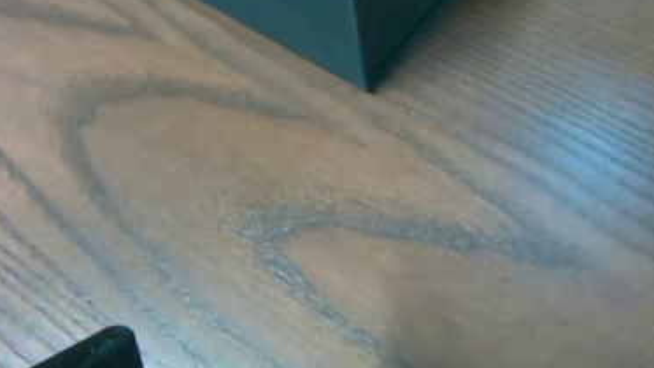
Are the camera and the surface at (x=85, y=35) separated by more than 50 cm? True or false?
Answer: false
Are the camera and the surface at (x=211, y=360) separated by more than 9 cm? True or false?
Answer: true
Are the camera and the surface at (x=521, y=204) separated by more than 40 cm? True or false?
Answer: false
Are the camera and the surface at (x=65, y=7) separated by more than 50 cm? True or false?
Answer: false
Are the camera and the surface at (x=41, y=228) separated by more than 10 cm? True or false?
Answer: true
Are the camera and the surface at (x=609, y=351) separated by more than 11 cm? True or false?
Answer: true
